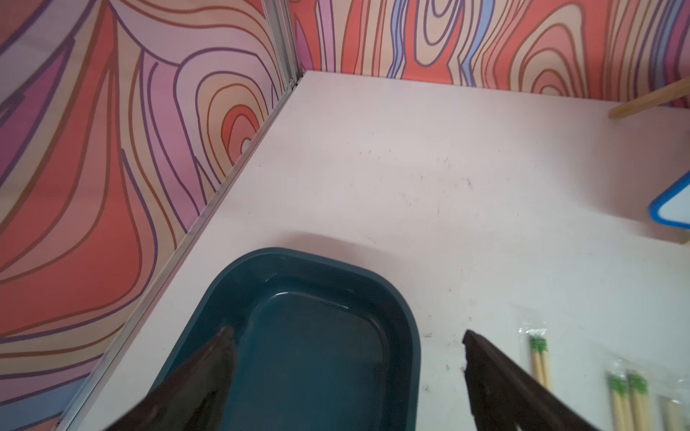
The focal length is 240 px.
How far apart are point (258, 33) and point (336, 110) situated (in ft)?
0.601

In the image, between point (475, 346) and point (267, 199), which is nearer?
point (475, 346)

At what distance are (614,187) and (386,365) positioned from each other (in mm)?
333

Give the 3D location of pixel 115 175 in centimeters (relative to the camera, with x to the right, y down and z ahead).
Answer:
(-23.8, -3.6, 24.9)

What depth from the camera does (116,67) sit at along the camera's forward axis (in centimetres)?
23.3

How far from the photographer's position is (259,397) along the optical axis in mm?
202

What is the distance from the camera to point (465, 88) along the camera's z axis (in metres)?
0.412

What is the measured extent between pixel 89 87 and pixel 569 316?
473 mm

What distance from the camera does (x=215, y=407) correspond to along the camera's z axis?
79 mm

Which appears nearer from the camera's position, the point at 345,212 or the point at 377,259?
the point at 377,259

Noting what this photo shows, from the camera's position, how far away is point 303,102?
422mm

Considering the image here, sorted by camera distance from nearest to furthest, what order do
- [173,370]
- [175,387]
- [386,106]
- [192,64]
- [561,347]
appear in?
[175,387]
[173,370]
[561,347]
[192,64]
[386,106]

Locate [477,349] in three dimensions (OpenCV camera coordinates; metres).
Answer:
(0.047, 0.046, 0.085)

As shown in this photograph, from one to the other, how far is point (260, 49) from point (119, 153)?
0.933 ft

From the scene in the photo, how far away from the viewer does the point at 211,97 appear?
0.344m

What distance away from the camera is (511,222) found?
10.65 inches

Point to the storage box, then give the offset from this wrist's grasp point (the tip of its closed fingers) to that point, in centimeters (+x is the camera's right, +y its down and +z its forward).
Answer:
(409,320), offset (4.3, 1.9, 6.9)

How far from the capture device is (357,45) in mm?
447
